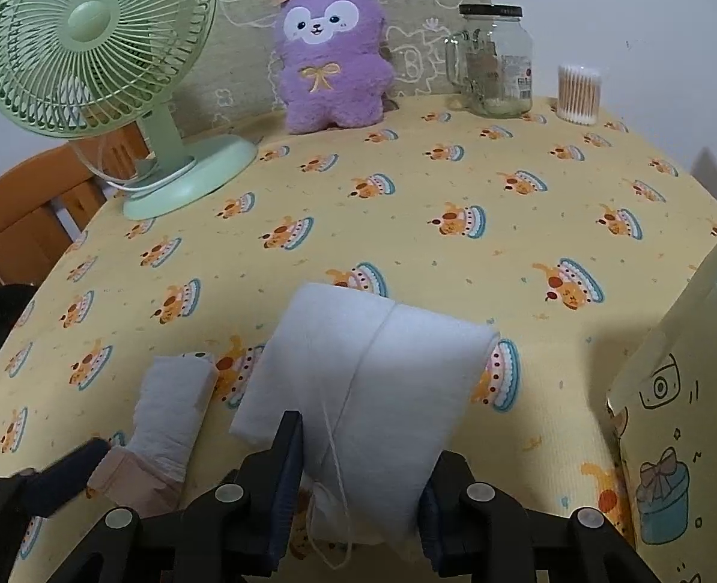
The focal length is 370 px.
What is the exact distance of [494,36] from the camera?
31.3cm

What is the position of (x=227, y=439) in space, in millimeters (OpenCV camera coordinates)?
(-57, 63, 144)

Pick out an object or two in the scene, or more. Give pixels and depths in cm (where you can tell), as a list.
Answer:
- cotton swab tub (577, 94): 33.8 cm
- purple plush toy (329, 51): 34.8 cm
- glass jar (497, 59)
- green desk fan (116, 73): 21.3 cm

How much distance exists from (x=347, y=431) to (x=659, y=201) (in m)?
0.303

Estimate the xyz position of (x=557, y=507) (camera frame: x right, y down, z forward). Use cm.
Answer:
(7.1, 7.4, 10.1)

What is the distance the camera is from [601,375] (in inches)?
5.29

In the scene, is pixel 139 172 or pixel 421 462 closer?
pixel 421 462

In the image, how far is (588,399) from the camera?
128 mm

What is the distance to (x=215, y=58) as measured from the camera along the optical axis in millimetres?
433

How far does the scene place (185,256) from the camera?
0.854 ft

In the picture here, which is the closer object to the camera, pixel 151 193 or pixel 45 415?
pixel 45 415

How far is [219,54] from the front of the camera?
429mm

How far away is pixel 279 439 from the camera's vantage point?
0.097 metres

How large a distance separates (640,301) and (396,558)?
175 millimetres

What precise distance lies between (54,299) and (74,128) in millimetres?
161

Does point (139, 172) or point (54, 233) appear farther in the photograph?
point (54, 233)

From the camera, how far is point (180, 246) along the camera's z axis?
27.4cm

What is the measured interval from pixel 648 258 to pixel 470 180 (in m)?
0.144
